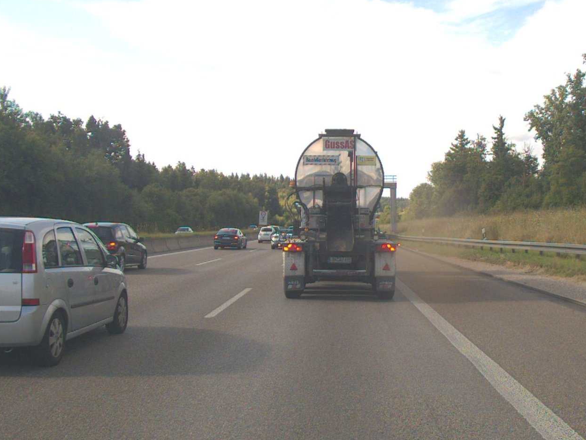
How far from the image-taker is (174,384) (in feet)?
24.6

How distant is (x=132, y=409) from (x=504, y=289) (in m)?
13.7

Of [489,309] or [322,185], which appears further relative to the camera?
[322,185]

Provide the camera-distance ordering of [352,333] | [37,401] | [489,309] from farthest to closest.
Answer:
[489,309]
[352,333]
[37,401]

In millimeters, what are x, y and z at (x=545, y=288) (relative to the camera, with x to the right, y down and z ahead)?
(6328, 1638, 18595)

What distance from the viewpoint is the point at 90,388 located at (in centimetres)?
732

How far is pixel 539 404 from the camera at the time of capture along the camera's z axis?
21.1ft

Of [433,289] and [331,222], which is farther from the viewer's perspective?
[433,289]

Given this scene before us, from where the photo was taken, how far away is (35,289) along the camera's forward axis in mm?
8024

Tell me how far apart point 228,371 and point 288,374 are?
2.41ft

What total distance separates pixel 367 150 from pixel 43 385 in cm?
1032

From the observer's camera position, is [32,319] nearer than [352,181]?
Yes

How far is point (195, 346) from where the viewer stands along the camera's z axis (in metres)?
9.93

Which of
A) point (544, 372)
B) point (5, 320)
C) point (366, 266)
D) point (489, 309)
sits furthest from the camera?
point (366, 266)

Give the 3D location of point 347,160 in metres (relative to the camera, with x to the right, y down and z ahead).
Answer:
(1.20, -1.24, 16.61)

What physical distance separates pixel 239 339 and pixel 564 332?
4.81m

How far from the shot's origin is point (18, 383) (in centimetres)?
759

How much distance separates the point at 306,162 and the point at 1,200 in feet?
223

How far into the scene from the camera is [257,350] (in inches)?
383

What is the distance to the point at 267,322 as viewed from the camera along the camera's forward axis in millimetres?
12410

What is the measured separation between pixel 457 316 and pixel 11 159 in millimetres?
72469

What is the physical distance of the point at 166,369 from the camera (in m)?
8.24

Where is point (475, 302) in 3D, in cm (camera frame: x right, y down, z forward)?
(381, 164, 1564)
